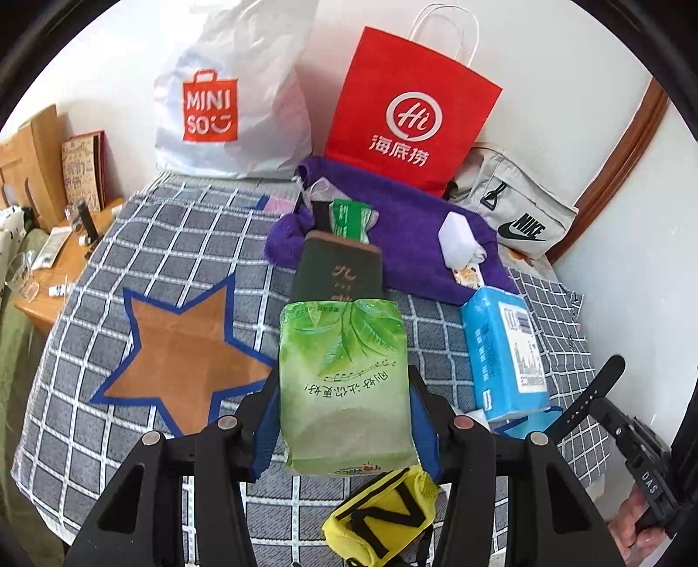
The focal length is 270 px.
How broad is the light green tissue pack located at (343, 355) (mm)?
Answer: 51
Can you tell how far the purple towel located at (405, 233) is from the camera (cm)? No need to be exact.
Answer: 39
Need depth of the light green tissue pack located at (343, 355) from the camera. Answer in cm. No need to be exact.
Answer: 11
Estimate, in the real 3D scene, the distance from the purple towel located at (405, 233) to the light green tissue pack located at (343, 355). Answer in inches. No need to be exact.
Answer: 13
